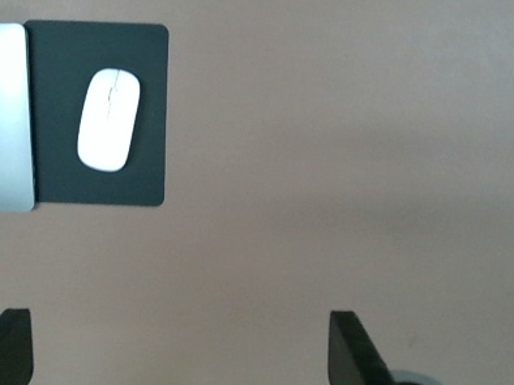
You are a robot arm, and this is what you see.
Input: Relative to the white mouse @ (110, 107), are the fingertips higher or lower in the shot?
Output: The fingertips are lower in the shot.
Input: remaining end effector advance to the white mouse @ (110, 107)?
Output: Around 40.1 cm forward.
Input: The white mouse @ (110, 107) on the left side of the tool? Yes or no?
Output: Yes.
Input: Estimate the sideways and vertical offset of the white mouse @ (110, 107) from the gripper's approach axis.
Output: The gripper should go 10.2 cm left and 6.9 cm up.
